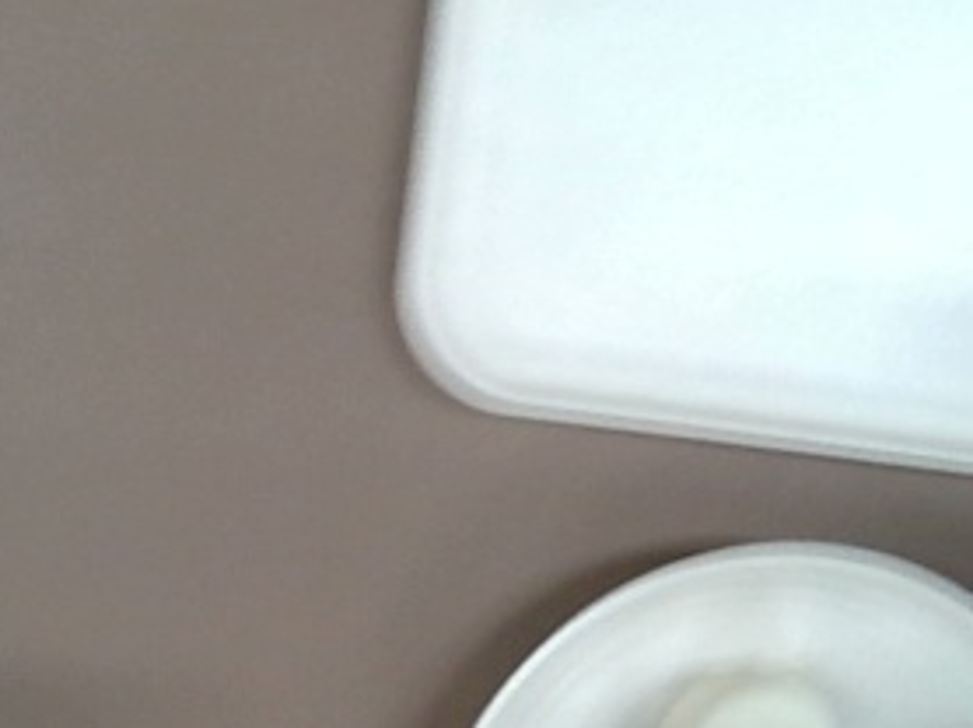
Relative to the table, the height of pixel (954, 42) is 0 in.
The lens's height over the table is 15 in.
